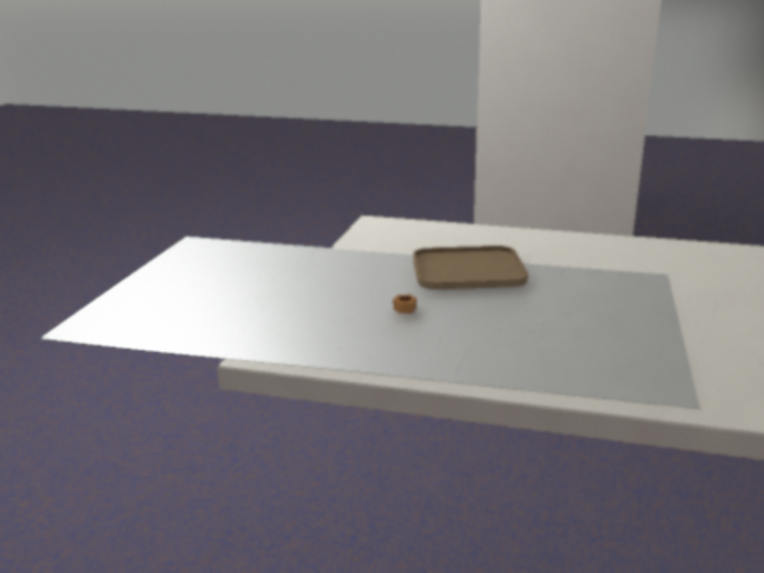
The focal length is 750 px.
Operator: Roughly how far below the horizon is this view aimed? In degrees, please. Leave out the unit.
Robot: 24
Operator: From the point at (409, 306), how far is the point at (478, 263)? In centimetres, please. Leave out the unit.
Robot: 17.5
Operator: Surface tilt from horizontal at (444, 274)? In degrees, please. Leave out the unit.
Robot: 5
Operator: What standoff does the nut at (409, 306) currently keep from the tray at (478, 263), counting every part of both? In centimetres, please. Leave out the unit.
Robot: 4.9
